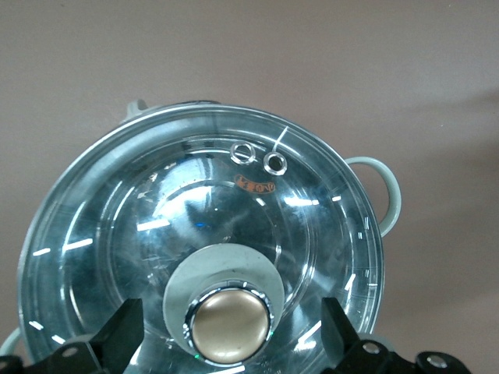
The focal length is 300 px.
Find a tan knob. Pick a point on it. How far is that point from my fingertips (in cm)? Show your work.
Where the fingertips would meet: pixel (232, 304), depth: about 16.4 cm
Tan knob: pixel (231, 323), depth: about 15.5 cm
Ahead = object depth - fingertip depth = 15.5 - 16.4 = -0.9 cm
Right of the fingertips: about 0.0 cm
Down from the fingertips: about 0.6 cm
Total distance = sqrt(ahead^2 + right^2 + down^2) = sqrt((-0.9)^2 + 0.0^2 + 0.6^2) = 1.1 cm
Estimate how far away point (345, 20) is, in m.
0.353
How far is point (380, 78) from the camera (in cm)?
36.5
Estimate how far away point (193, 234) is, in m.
0.221
